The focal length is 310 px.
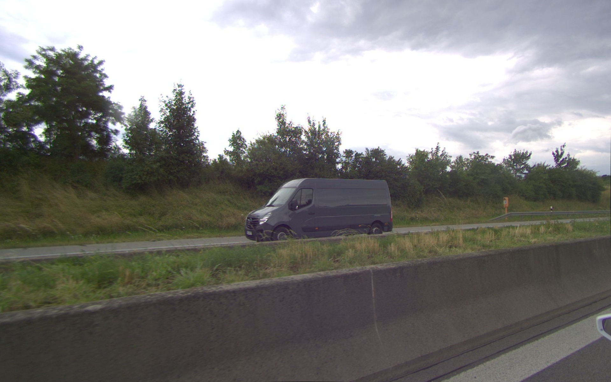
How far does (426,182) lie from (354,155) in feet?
28.6

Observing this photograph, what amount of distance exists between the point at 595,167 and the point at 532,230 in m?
67.5

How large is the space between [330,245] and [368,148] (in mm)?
28069

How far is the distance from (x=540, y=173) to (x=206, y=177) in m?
46.3

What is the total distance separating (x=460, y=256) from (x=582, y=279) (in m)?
2.82

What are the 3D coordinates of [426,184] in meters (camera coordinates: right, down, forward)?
(12.12, -0.87, 31.94)

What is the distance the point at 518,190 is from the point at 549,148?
15.9 meters

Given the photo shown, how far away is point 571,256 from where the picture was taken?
487cm

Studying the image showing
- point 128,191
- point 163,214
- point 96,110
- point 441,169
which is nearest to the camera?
point 163,214

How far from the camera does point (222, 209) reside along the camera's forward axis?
63.2 ft

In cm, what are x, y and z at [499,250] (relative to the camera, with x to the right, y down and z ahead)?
(236, 68, 385)

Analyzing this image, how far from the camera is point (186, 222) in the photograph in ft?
57.5

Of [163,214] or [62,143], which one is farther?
[62,143]

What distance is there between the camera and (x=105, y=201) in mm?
17305

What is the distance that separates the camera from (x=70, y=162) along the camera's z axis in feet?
60.5

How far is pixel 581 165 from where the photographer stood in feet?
183

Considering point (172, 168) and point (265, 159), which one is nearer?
point (172, 168)

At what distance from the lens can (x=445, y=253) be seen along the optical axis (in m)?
3.83

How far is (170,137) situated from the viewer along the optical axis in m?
20.4

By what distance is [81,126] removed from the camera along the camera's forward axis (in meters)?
19.0

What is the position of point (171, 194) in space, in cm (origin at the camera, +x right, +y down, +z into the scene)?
(-836, 7, 1922)

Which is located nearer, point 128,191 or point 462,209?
point 128,191

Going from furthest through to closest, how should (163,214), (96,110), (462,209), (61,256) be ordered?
(462,209) → (96,110) → (163,214) → (61,256)
